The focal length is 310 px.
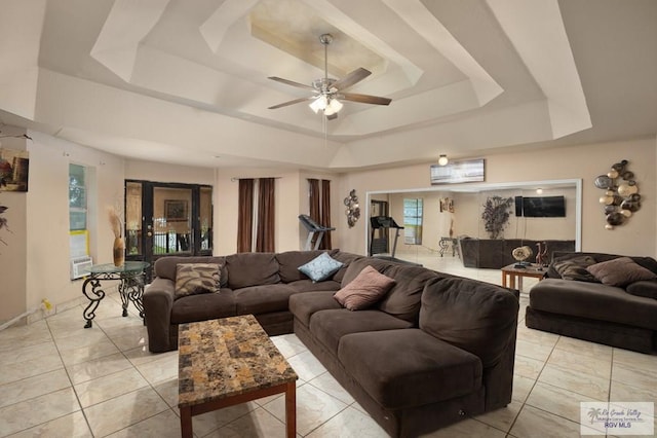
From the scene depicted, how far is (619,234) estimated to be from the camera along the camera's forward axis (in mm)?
4148

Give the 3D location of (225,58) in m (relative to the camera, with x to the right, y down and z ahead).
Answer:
(-1.19, -1.85, 3.56)

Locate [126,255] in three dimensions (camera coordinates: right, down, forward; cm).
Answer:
(-376, 68, 575)

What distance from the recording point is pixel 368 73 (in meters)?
2.68

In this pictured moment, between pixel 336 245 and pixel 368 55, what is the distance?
4.50 metres

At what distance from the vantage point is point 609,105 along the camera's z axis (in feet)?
9.81

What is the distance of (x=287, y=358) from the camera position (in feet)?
9.57

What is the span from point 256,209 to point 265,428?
5.21 meters

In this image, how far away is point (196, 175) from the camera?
6.46 m

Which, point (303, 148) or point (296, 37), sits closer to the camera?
point (296, 37)

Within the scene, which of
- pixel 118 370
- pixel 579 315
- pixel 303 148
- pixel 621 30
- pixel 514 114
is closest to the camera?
pixel 621 30

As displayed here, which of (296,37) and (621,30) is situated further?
(296,37)

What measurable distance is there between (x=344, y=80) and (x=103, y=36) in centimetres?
221

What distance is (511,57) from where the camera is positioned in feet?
9.57

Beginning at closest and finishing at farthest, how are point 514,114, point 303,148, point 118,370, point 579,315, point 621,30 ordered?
point 621,30
point 118,370
point 579,315
point 514,114
point 303,148

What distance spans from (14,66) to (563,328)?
6139 millimetres

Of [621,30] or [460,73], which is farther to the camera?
[460,73]

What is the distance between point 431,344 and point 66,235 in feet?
16.5

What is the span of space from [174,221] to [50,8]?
4476mm

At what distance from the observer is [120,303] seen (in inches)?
181

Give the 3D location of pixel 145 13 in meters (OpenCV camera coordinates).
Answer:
(-1.64, -1.84, 2.77)

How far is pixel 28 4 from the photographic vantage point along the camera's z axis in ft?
7.27

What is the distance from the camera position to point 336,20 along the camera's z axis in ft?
9.77
